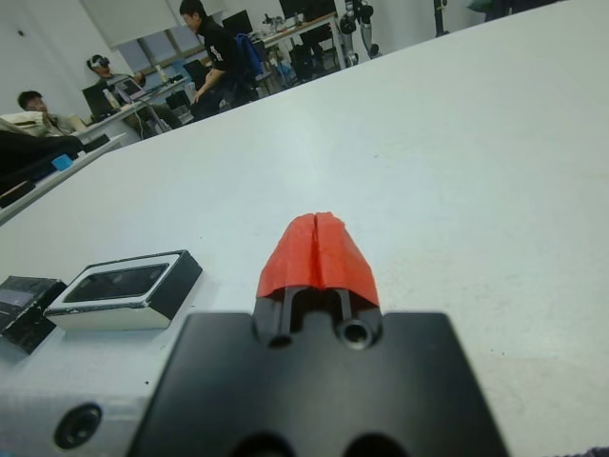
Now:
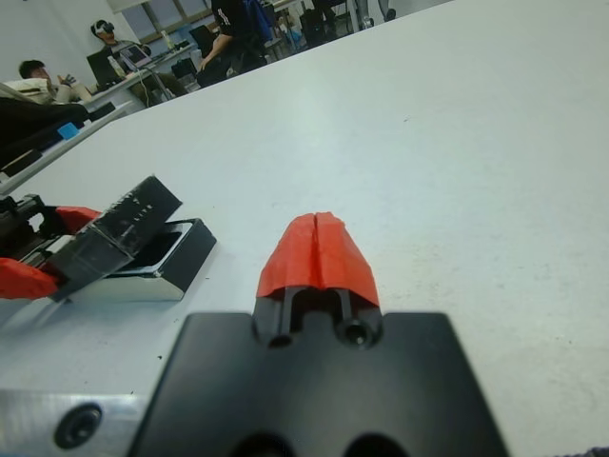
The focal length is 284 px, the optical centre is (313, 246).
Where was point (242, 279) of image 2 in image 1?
[225, 306]
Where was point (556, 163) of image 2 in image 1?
[506, 193]
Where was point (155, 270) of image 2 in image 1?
[143, 301]
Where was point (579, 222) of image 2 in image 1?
[524, 247]
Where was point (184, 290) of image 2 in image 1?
[170, 319]
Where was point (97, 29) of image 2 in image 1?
[93, 64]
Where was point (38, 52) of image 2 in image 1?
[35, 84]
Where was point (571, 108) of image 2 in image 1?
[523, 141]
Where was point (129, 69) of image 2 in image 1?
[124, 102]
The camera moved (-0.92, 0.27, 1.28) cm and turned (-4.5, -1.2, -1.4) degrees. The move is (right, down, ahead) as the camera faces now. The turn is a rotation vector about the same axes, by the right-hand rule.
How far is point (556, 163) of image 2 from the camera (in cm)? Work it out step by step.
In image 1: (506, 193)
Lens distortion: small
Corrected for the turn = (506, 193) rotated by (4.5, 1.2, 1.4) degrees = (520, 174)
Shift in x = 520 - 556 = -36 px
Pixels from centre = 520 - 313 = 207 px
Depth = (focal length · move right - pixels from centre · move ahead) / shift = (284 · (-0.92) - 207 · 1.28) / (-36) = (-261.28 - 264.96) / (-36) = -526.24 / (-36) = 14.6 cm
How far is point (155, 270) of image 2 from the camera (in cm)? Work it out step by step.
In image 1: (143, 301)
Lens distortion: small
Corrected for the turn = (143, 301) rotated by (4.5, 1.2, 1.4) degrees = (152, 274)
Shift in y = 274 - 270 = 4 px, too small to triangulate
Depth ≈ 15.2 cm
